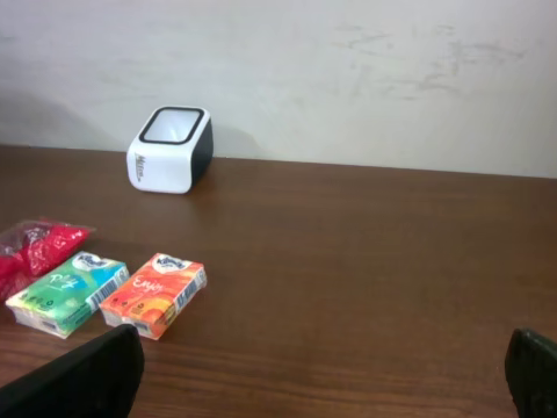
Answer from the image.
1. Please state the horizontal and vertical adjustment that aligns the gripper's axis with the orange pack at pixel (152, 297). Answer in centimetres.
13.8 to the left, then 12.0 down
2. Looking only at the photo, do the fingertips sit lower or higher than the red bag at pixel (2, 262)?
lower
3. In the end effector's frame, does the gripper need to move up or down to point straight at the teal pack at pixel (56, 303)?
down
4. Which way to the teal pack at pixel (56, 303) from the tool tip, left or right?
left
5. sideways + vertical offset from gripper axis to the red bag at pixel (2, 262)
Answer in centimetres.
29.1 to the left, then 11.4 down
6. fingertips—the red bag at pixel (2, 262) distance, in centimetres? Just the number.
37.7
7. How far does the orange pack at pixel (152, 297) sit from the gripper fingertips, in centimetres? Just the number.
25.1
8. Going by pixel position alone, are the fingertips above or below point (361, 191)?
below
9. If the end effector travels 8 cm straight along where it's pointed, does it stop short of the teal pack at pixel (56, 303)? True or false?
true
